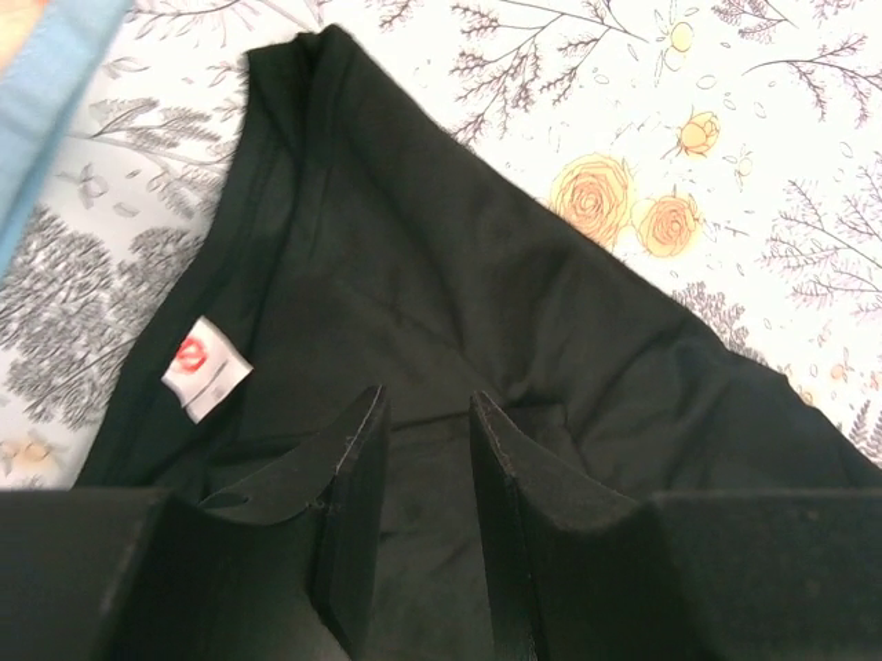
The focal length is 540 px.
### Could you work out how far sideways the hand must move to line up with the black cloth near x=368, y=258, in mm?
Approximately 22 millimeters to the left.

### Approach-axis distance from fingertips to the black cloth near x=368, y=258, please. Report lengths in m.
About 0.069 meters.

